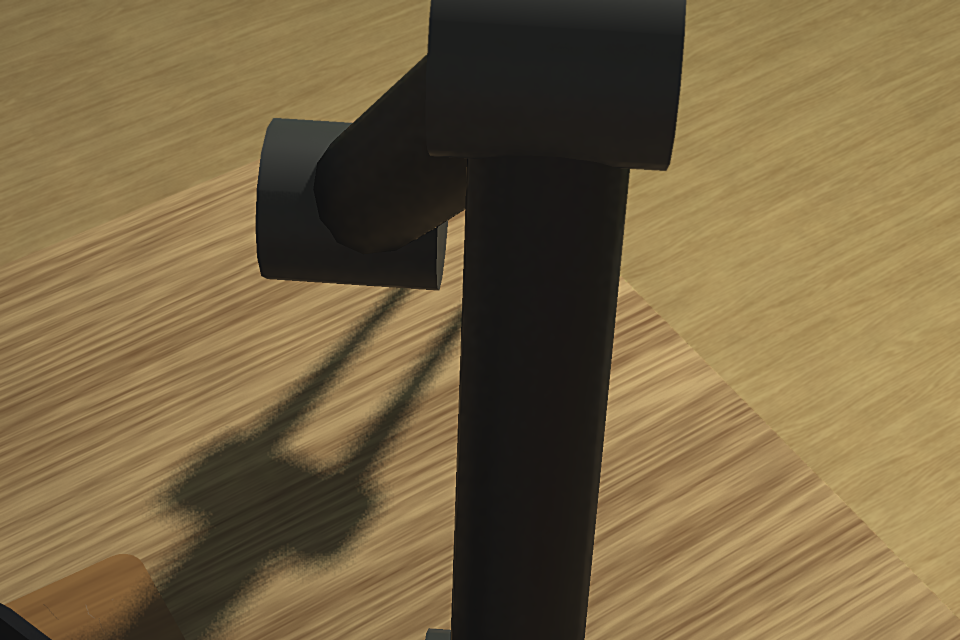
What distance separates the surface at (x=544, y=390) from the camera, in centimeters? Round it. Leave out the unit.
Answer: 62
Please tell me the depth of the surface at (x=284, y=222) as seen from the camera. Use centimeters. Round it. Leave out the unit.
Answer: 75
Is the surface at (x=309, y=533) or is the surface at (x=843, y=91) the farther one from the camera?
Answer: surface at (x=843, y=91)
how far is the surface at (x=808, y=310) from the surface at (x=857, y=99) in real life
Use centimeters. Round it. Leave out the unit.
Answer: 46
